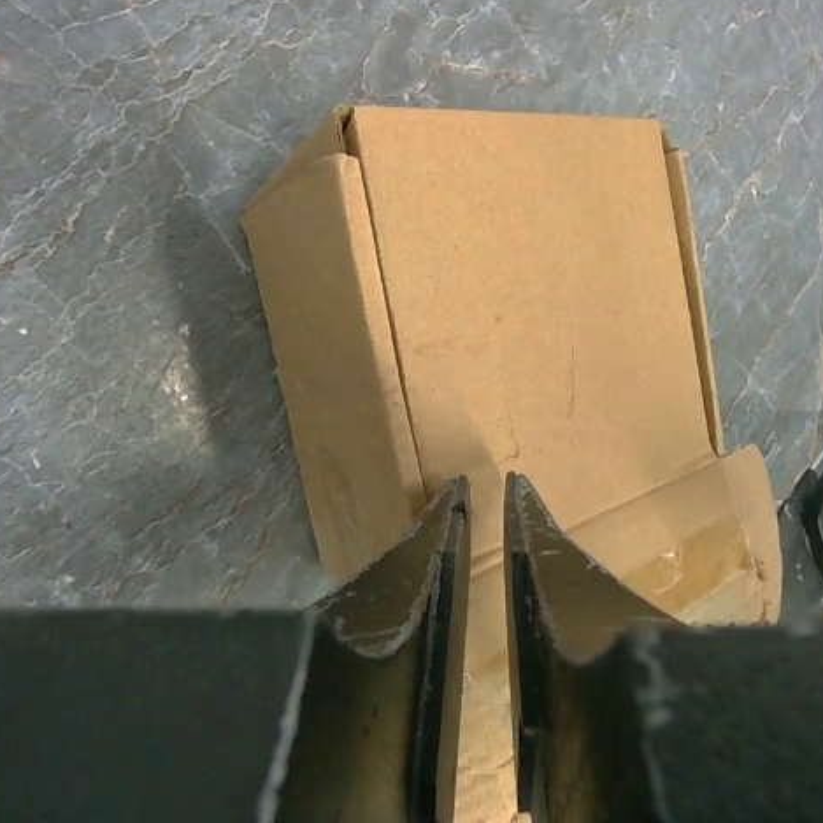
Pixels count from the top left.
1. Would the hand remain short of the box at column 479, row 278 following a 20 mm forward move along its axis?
yes
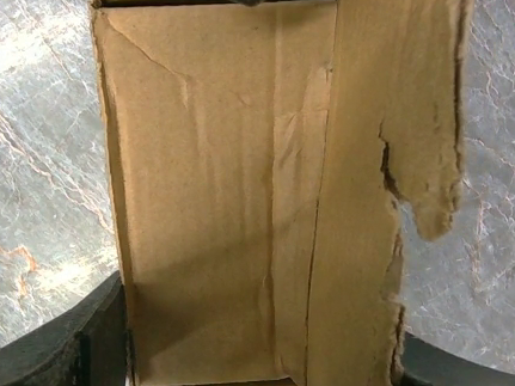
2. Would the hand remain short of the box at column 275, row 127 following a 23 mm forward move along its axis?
no
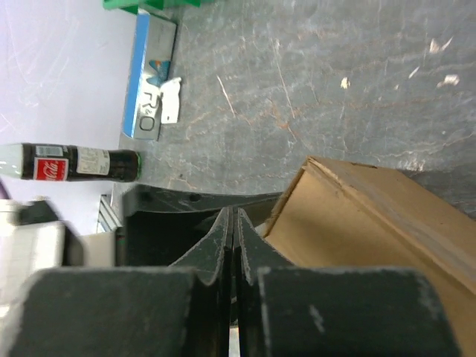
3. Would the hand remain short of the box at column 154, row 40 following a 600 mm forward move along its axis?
no
